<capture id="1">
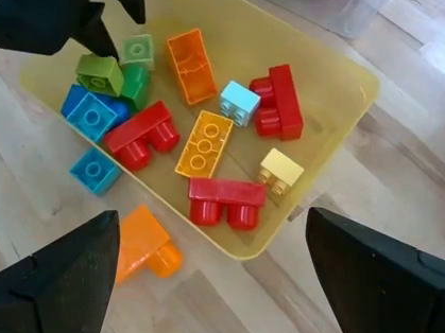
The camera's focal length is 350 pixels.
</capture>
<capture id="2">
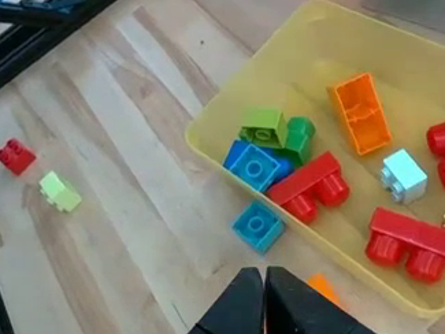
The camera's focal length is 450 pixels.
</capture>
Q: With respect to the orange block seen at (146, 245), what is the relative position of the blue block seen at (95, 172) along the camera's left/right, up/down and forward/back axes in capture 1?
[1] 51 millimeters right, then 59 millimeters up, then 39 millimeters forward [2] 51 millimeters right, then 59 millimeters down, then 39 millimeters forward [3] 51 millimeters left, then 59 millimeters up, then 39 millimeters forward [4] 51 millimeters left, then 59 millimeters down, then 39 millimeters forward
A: 3
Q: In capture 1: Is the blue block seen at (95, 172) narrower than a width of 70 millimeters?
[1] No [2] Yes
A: 2
